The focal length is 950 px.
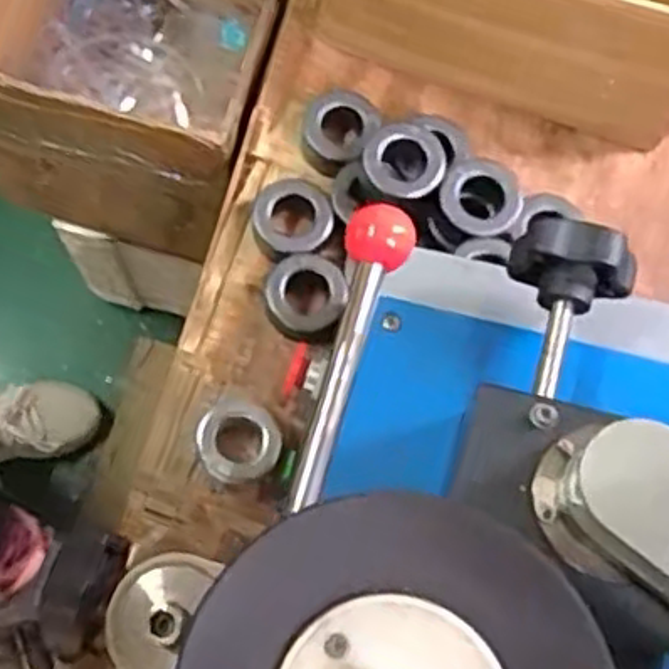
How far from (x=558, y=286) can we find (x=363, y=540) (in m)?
0.235

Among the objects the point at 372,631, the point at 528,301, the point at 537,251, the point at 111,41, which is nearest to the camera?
the point at 372,631

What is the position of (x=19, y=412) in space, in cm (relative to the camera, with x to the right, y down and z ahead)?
(-42.8, 10.6, 125.2)

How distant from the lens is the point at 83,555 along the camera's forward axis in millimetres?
456

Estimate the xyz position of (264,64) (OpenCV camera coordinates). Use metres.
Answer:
(-0.062, -0.236, 0.823)

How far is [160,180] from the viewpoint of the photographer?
88.4cm

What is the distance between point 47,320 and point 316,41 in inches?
29.55

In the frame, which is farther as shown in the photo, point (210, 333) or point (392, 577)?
point (210, 333)

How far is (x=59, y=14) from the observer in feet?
3.479

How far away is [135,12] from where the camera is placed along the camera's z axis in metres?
1.054

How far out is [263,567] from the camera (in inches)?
11.85

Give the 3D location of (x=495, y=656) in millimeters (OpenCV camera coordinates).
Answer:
(47, 96, 286)

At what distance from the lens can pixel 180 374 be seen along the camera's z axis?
2.408ft

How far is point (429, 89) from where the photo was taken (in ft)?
2.660

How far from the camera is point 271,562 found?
0.301m

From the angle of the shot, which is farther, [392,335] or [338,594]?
[392,335]

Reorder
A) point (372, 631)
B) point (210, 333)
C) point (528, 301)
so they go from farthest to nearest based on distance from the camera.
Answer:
point (210, 333) > point (528, 301) > point (372, 631)

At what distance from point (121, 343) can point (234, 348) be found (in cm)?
68.1

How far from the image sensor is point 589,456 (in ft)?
1.348

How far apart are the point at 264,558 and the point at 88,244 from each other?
883mm

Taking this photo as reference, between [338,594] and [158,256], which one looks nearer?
[338,594]

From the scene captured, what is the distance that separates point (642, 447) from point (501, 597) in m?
0.141
